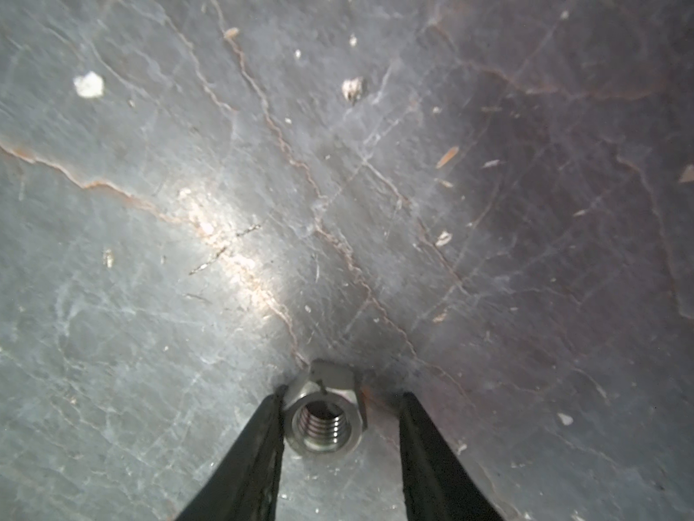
Judging by depth only, is the silver hex nut at pixel 324,417 nearer to the viewer than point 307,27? Answer yes or no. -> No.
Judging by depth only, is point 656,484 nearer to the viewer than point 593,166? Answer yes or no. -> No.
What's the straight distance from the silver hex nut at pixel 324,417 over to point 547,390, in inches? -> 2.9 inches.
Where along the depth axis is point 365,334, counting from the camera, in inches? -> 3.7 inches.
Give me the range from the camera to point 547,390. I need it in inches. -> 3.8 inches.
How far does point 335,93 lie from the point of view of this shot, in inches? -> 3.0 inches.
